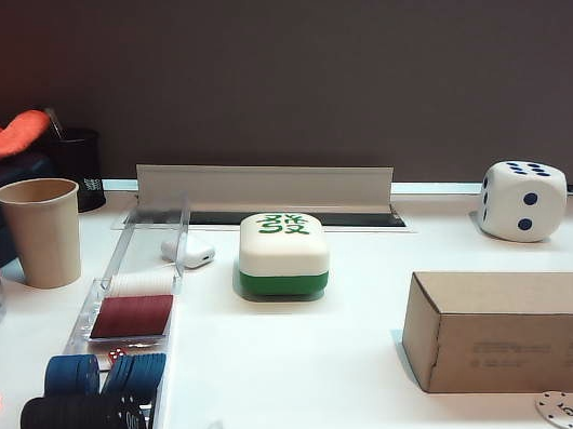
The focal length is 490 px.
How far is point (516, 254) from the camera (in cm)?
57.1
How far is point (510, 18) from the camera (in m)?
0.639
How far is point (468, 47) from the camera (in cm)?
65.6
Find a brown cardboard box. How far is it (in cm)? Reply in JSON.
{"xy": [484, 332], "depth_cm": 33.7}
